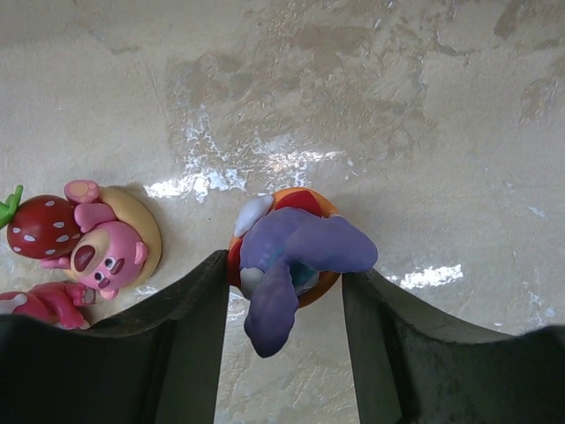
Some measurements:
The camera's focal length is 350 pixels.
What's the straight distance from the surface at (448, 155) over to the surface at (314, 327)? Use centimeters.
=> 11.6 centimeters
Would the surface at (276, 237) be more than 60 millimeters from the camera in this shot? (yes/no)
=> yes
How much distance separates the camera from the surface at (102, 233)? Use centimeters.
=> 16.7 centimeters
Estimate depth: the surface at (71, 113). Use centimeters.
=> 20.1 centimeters
